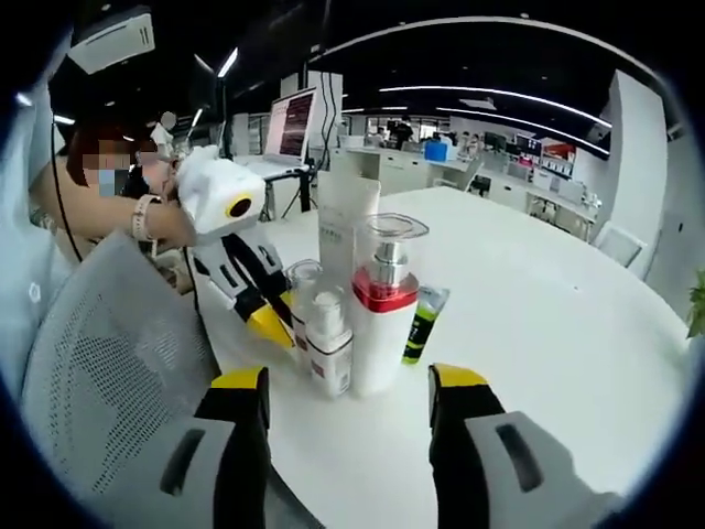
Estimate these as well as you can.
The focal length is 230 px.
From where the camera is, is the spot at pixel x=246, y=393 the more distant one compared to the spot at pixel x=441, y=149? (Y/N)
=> N.
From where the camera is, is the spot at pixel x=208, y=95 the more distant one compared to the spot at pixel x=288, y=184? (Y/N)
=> N.
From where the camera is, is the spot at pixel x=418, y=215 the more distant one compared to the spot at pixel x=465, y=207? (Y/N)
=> N.
